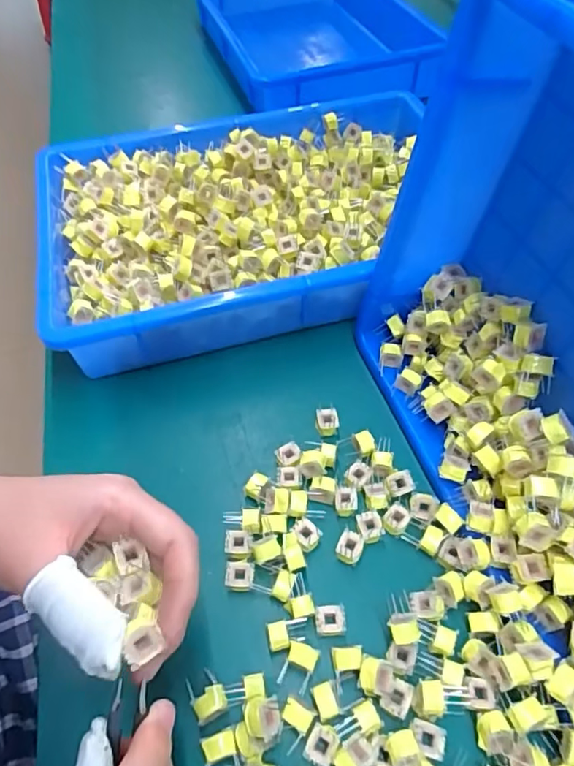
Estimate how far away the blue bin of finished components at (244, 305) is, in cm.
45.3
